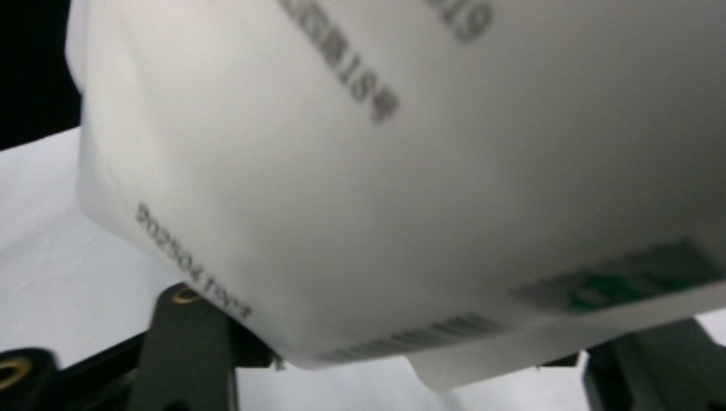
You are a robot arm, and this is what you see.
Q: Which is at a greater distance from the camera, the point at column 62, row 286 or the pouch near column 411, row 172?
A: The point at column 62, row 286
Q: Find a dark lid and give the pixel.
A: No dark lid in view, so I can't say.
